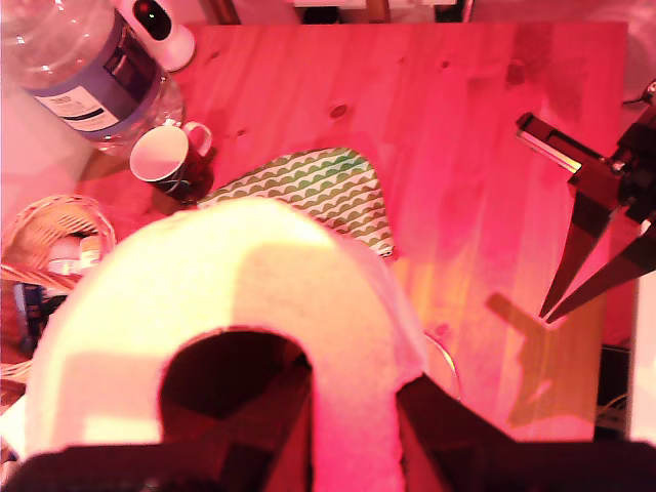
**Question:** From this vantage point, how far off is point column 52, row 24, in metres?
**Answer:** 0.510 m.

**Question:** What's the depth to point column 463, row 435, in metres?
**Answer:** 0.080 m.

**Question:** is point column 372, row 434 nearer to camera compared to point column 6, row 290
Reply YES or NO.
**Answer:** YES.

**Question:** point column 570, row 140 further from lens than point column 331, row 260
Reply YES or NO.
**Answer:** YES.

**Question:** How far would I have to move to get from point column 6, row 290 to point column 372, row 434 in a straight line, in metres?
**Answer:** 0.615 m.

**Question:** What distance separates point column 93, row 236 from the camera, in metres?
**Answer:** 0.582 m.

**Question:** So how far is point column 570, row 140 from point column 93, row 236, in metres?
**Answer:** 0.537 m.

